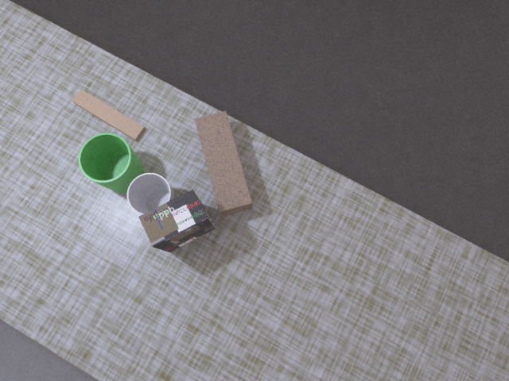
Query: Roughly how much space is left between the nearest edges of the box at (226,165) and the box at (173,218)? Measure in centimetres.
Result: 2 centimetres.
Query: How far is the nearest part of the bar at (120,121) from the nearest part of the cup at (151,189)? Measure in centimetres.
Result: 10 centimetres.
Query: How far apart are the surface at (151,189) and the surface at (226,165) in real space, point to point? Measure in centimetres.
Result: 14 centimetres.
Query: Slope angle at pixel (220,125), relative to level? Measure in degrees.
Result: 0°.
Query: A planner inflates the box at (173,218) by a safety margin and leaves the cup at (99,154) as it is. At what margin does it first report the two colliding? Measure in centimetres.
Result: 8 centimetres.
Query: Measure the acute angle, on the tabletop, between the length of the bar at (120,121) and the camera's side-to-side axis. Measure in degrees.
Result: 32°.
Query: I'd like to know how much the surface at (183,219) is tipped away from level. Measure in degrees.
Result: 0°.
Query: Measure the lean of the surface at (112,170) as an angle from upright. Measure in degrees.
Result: 90°.
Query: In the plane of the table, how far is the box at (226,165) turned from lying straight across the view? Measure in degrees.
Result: 74°.
